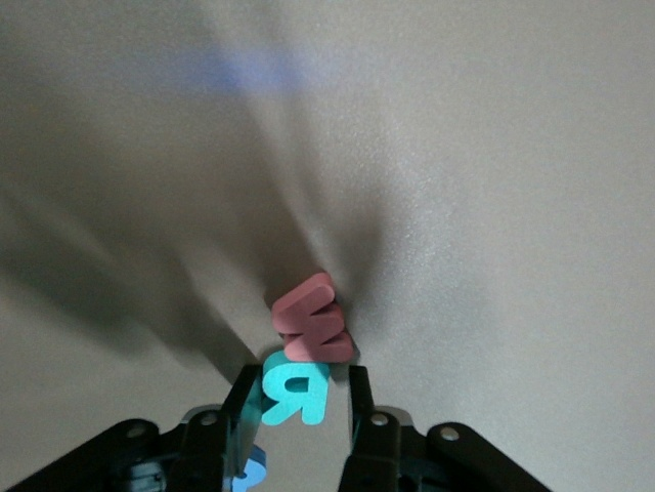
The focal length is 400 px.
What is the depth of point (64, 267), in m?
0.13
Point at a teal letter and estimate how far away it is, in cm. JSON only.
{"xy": [297, 384], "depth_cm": 15.5}
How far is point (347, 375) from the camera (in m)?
0.16
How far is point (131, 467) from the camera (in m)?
0.10
